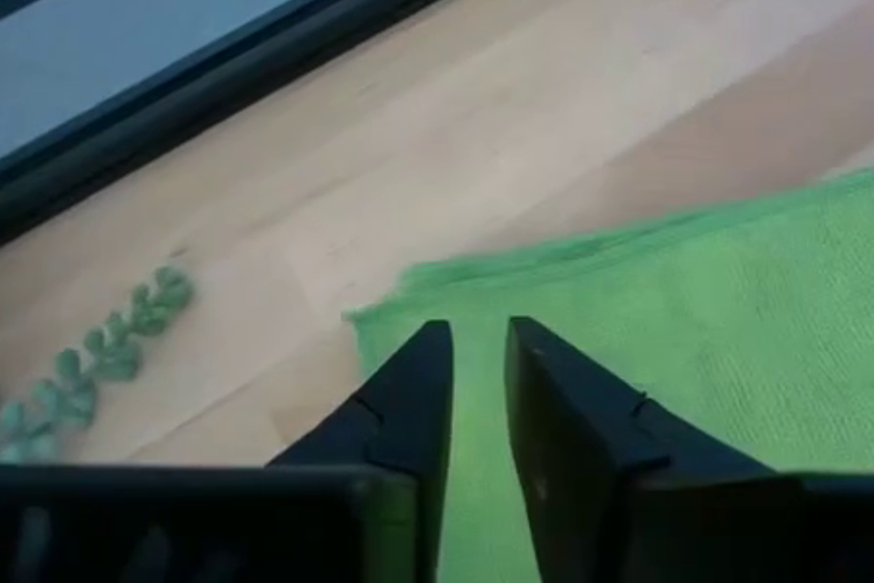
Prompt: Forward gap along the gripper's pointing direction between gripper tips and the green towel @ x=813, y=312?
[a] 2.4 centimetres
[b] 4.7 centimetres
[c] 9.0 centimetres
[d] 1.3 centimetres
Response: [c]

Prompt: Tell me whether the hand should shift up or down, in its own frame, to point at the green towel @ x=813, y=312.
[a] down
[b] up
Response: [a]

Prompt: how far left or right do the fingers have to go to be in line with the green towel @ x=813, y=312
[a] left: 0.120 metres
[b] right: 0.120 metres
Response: [b]

